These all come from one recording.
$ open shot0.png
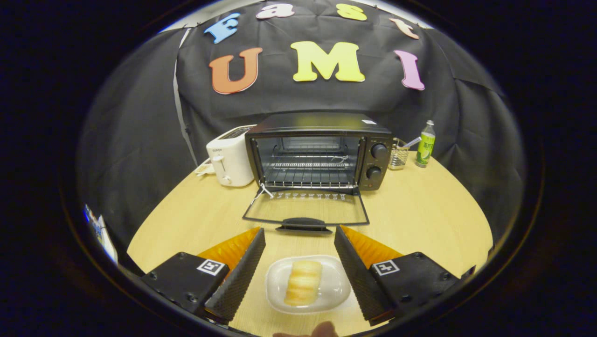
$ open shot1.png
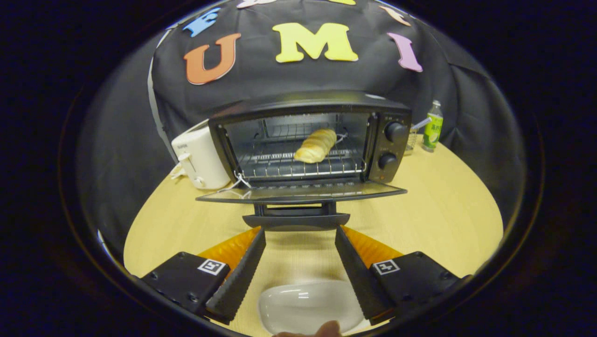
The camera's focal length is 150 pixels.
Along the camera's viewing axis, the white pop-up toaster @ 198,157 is 25.3 cm out.
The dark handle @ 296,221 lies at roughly 14.2 cm from the camera.
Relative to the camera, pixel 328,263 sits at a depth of 17.1 cm.
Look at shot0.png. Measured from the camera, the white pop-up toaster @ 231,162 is 37.2 cm away.
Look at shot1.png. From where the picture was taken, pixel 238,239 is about 11.2 cm away.
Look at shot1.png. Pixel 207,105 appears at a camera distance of 49.7 cm.
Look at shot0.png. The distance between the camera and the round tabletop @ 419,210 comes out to 29.0 cm.
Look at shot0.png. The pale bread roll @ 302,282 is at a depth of 16.2 cm.
